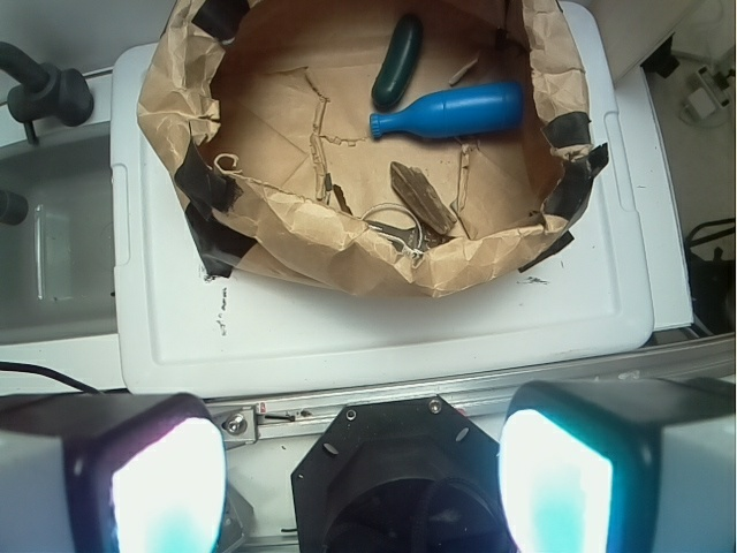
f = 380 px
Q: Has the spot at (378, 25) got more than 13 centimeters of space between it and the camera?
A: Yes
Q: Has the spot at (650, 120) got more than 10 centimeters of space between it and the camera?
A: Yes
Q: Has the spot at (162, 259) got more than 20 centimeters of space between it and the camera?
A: Yes
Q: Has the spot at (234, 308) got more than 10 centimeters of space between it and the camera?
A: Yes
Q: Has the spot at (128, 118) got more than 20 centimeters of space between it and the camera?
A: Yes
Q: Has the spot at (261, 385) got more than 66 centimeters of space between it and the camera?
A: No
